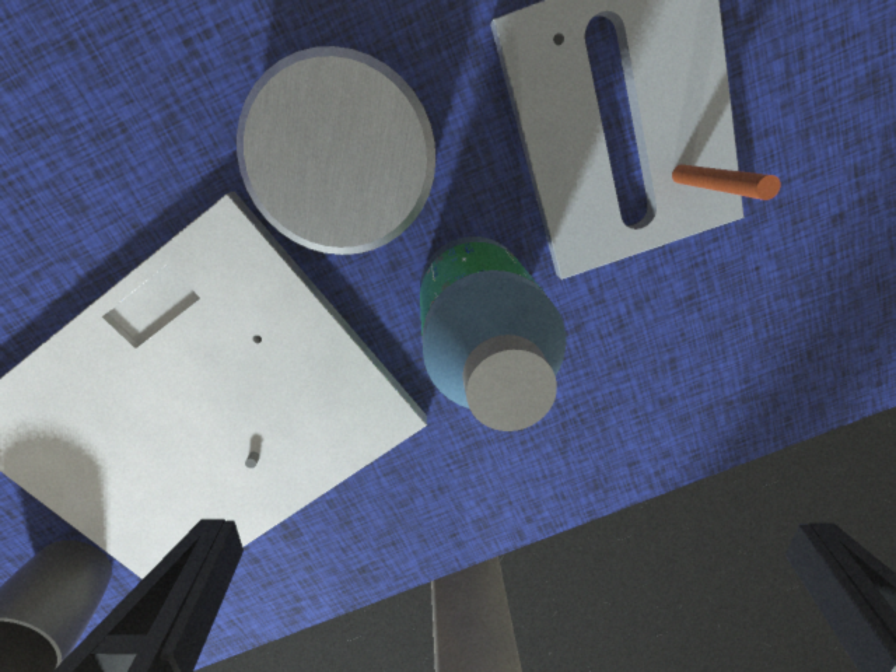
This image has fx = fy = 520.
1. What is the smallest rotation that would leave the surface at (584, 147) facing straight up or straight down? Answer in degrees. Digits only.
0
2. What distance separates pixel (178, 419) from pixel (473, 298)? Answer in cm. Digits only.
19.6
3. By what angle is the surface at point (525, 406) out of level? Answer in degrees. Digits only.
0
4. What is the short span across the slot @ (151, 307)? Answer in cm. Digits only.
2.2
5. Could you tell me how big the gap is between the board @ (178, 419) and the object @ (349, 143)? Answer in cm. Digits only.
1.3
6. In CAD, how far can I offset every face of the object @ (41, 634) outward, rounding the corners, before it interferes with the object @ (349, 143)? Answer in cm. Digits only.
24.5
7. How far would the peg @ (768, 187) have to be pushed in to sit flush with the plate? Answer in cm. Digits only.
6.8
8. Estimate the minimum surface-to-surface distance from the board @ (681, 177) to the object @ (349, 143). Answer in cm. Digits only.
4.1
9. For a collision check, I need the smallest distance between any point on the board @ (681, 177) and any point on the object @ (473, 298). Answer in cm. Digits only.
1.7
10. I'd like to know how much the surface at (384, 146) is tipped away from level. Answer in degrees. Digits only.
0
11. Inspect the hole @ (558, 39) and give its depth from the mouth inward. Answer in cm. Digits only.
0.6
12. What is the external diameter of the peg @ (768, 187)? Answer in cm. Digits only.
0.9
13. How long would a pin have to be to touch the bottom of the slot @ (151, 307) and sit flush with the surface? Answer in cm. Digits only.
0.4
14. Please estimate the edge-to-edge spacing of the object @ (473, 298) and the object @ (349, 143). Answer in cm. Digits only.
2.3
